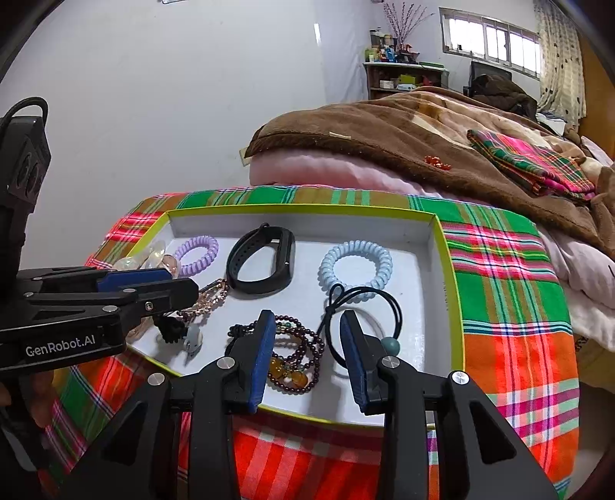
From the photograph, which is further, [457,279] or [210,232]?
[210,232]

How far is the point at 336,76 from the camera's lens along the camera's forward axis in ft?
4.509

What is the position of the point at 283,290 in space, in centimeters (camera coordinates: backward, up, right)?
(-17.5, -2.4, -1.7)

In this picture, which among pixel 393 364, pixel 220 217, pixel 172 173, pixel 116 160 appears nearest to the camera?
pixel 393 364

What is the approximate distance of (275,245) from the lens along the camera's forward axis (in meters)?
0.212

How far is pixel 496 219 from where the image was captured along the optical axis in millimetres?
194

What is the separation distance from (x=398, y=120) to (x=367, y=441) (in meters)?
0.568

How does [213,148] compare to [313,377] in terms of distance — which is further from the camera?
[213,148]

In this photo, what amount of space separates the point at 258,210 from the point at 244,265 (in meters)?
0.051

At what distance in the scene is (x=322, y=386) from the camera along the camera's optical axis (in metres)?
0.122

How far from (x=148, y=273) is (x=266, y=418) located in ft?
0.408

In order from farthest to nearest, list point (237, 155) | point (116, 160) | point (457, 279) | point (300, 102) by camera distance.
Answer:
point (300, 102) → point (237, 155) → point (116, 160) → point (457, 279)

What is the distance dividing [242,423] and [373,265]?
0.145 meters

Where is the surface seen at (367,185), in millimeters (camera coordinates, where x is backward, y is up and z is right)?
(-347, 112, 95)

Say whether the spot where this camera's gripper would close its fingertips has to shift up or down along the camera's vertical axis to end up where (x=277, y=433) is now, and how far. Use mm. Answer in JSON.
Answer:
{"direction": "down", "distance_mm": 62}

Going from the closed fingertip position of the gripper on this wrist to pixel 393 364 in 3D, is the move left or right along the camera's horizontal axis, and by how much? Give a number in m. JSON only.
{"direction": "right", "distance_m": 0.030}

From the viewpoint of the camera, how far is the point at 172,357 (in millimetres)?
145

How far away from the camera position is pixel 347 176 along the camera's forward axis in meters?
0.356

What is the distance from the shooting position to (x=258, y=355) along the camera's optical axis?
84mm

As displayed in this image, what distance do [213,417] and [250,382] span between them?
0.068ft

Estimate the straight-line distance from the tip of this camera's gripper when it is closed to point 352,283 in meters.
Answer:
0.055

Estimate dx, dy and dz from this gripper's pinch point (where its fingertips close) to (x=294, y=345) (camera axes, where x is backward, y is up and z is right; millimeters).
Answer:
(-13, -19, -9)

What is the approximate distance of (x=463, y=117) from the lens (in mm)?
543

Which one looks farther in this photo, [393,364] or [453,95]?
[453,95]

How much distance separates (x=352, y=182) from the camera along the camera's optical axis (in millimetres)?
355

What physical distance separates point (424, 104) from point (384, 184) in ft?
1.588

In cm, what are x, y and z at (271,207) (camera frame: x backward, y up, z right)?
(-20.4, 4.5, -3.0)
